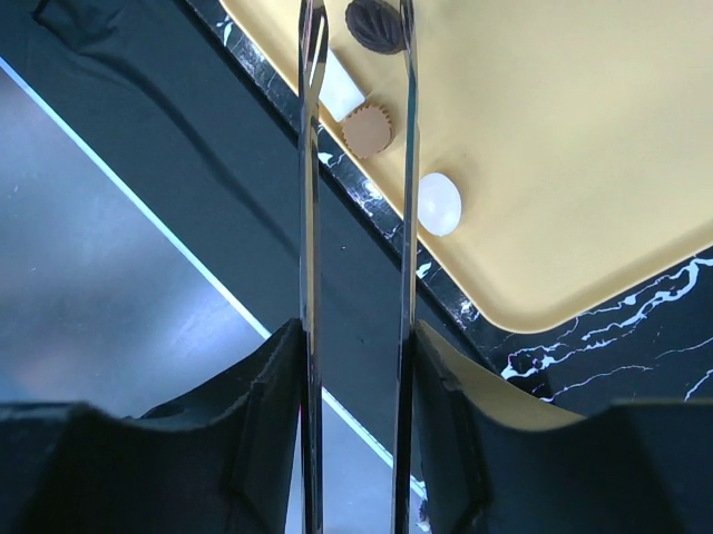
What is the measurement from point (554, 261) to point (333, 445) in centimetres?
24.9

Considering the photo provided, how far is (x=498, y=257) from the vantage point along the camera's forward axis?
0.285 meters

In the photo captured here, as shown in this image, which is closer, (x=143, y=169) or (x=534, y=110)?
(x=534, y=110)

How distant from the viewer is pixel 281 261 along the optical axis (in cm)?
31.9

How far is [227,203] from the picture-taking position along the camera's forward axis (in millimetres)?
306

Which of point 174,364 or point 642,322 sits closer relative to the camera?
point 642,322

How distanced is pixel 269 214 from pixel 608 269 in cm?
22.6

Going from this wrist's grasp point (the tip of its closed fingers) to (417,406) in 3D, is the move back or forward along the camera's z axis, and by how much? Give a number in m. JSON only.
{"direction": "back", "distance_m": 0.022}

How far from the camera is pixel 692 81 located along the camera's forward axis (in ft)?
0.727

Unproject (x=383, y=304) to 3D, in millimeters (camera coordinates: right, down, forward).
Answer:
(17, 24, 318)

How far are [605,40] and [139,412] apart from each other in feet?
1.549

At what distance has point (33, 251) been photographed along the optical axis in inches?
14.15

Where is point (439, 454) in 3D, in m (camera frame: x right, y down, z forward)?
(0.017, 0.040, 0.095)

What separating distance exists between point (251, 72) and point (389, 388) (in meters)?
0.249

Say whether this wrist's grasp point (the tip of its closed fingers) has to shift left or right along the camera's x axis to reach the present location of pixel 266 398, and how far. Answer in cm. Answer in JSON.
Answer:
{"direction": "left", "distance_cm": 1.7}

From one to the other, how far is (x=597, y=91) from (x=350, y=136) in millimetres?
136

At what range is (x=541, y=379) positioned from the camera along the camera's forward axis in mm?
323

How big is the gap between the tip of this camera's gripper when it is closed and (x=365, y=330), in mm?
183

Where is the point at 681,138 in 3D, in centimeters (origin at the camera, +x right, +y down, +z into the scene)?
(17.4, -7.2, 23.4)

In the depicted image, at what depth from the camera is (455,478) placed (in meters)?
0.079

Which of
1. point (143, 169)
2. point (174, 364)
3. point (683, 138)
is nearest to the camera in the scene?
point (683, 138)

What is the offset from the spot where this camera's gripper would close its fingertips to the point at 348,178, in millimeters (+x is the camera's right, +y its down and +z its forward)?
(-7, -80, 134)

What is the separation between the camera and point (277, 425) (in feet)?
0.331

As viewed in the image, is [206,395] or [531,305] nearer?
[206,395]

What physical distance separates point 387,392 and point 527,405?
0.287 meters

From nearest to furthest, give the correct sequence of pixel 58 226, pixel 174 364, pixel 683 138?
pixel 683 138, pixel 58 226, pixel 174 364

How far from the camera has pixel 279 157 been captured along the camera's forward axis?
0.934 feet
